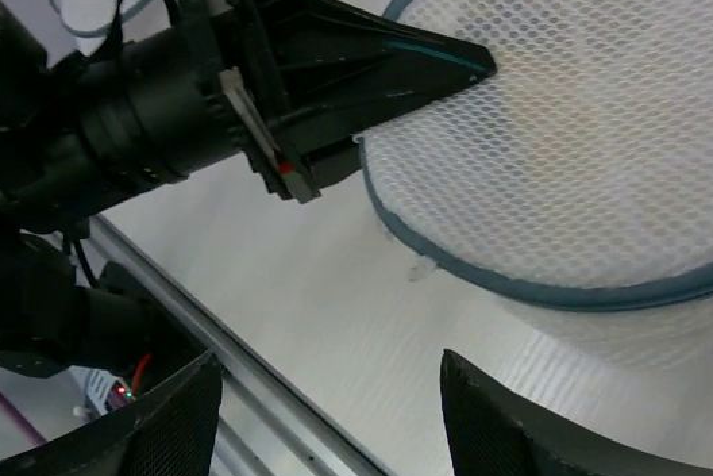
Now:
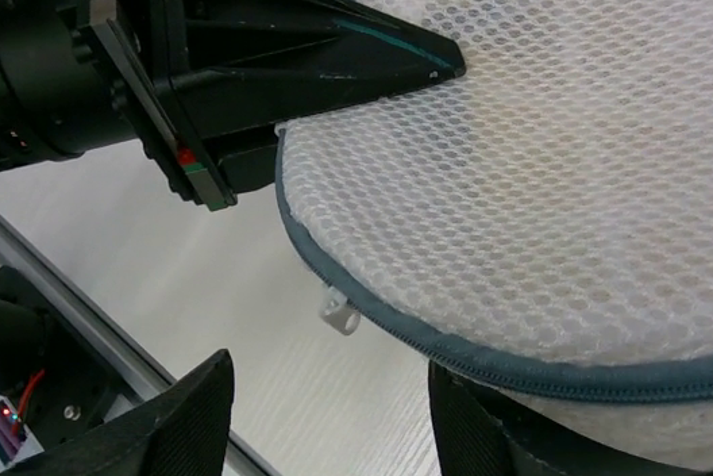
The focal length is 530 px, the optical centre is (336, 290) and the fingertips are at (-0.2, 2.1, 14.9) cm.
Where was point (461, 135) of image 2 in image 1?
[501, 126]
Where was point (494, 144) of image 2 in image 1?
[528, 130]
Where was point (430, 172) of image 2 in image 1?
[482, 159]
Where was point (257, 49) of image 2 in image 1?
[330, 77]
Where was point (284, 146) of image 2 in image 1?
[365, 153]
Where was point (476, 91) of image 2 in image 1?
[507, 86]
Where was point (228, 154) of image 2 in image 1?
[318, 162]
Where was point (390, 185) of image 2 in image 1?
[454, 174]
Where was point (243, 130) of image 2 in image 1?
[330, 143]
